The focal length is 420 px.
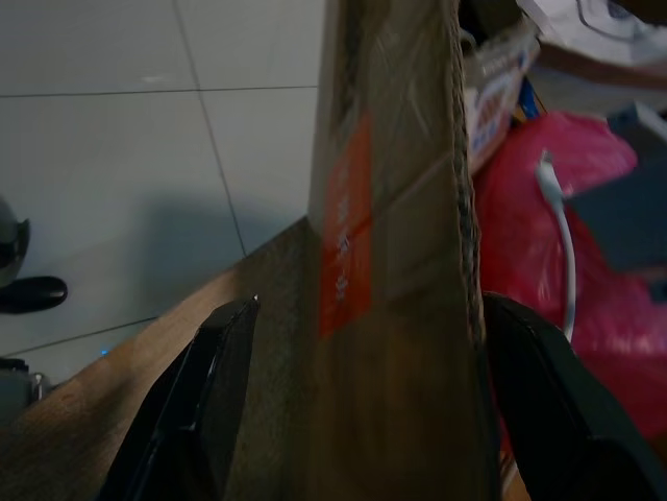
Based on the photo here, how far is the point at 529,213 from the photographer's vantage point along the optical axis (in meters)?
0.202

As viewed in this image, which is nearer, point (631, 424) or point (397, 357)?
point (631, 424)

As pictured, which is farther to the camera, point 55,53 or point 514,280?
point 55,53

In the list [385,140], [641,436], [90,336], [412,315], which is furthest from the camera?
[90,336]

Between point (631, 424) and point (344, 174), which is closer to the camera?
point (631, 424)

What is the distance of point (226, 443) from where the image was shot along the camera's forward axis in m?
0.083

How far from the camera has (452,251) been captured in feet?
0.288

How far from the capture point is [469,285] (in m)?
0.085

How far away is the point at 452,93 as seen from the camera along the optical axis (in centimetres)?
9.7

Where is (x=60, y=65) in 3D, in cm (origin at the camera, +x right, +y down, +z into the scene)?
(-56.0, -36.9, 86.2)

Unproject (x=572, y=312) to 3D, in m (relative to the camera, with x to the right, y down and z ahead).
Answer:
(0.104, 0.029, 0.183)

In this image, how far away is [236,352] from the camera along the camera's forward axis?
0.093 metres

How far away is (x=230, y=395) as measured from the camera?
3.46 inches

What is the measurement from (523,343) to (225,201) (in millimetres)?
896

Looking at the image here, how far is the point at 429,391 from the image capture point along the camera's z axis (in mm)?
92

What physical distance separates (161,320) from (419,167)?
0.560ft

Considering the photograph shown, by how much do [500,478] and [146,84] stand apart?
40.47 inches

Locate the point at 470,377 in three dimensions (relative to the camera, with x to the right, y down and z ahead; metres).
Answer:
(0.026, 0.026, 0.082)

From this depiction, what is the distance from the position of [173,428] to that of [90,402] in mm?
165

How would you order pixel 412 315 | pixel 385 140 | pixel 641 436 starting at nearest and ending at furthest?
pixel 641 436, pixel 412 315, pixel 385 140

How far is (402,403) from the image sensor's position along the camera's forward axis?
0.101 metres

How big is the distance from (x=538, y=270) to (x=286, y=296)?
0.457 ft

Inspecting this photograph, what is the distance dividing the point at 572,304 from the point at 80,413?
0.228 metres
